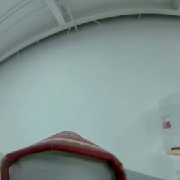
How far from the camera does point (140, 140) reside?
90.5cm

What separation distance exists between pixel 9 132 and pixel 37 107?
696 mm

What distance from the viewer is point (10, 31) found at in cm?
147.1

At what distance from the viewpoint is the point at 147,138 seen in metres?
0.899

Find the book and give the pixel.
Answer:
[57, 171]

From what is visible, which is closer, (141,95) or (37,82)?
(141,95)

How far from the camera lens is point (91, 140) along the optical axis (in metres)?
0.984

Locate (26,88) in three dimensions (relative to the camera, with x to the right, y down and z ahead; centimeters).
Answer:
(-101.0, -6.4, 143.2)

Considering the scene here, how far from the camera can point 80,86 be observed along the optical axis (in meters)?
1.255

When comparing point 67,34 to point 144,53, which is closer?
point 144,53

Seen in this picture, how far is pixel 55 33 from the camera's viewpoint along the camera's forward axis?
5.820 feet

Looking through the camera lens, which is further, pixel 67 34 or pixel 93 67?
pixel 67 34

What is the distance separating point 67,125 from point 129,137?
2.291ft

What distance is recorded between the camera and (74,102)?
1186 millimetres

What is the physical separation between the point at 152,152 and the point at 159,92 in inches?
25.15

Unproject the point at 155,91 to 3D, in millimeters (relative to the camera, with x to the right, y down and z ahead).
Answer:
(730, -14, 1076)

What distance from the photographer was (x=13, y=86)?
4.971 ft

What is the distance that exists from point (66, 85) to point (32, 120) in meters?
0.683
